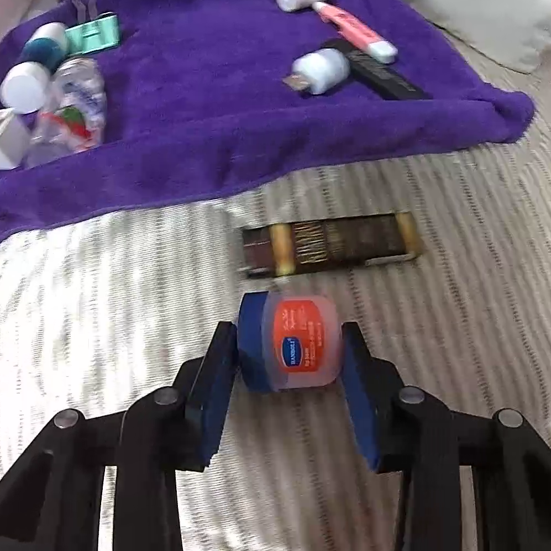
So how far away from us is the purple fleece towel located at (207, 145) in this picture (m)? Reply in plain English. The camera is separated from the purple fleece towel located at (207, 145) by 0.126 meters.
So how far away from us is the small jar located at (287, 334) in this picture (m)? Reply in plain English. The camera is separated from the small jar located at (287, 334) by 0.108 meters.
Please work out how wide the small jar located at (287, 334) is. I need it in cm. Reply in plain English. In reality, the small jar located at (287, 334) is 3.5 centimeters wide.
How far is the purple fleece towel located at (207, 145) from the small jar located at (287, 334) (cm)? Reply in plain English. The distance of the purple fleece towel located at (207, 145) from the small jar located at (287, 334) is about 7.7 centimeters.
